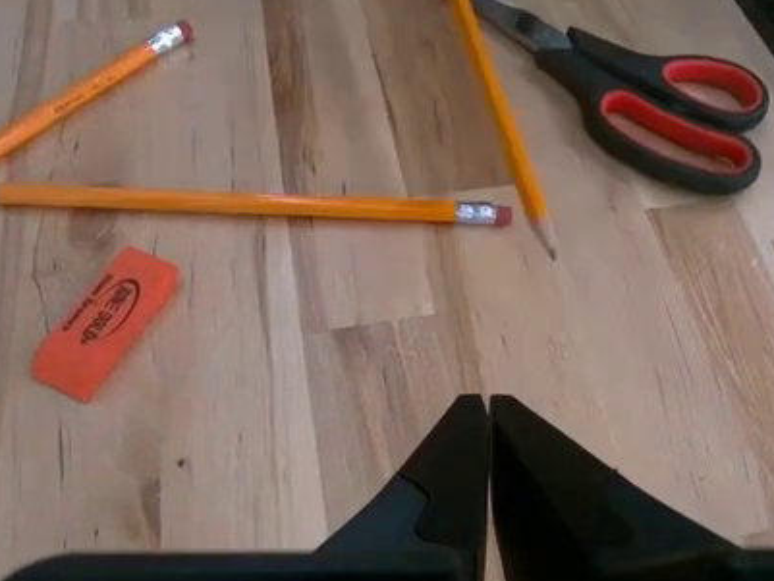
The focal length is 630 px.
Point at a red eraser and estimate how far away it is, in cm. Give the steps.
Pixel: (85, 346)
Opposite edges: (53, 387), (155, 258)
Span in the image = √((155 − 53)² + (387 − 258)²) = 164 px
Actual span ≈ 4.9 cm
Distance = focal length × actual span / span in the image = 630 × 4.9 / 164 = 18.8 cm
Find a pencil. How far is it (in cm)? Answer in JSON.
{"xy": [8, 193], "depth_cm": 21.1}
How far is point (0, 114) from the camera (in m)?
0.233
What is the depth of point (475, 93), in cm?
25.8
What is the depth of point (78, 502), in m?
0.169
